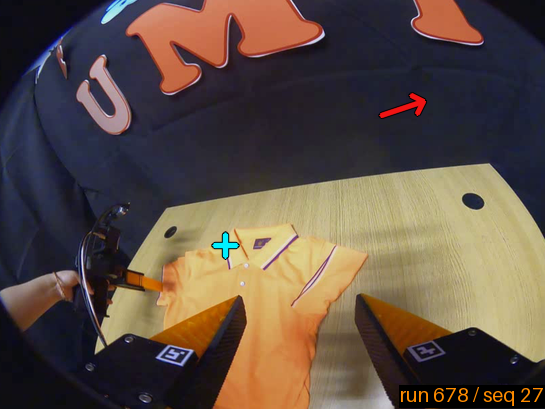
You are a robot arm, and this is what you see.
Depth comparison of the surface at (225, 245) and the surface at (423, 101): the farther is the surface at (225, 245).
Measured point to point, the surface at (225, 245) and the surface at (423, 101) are 554 millimetres apart.
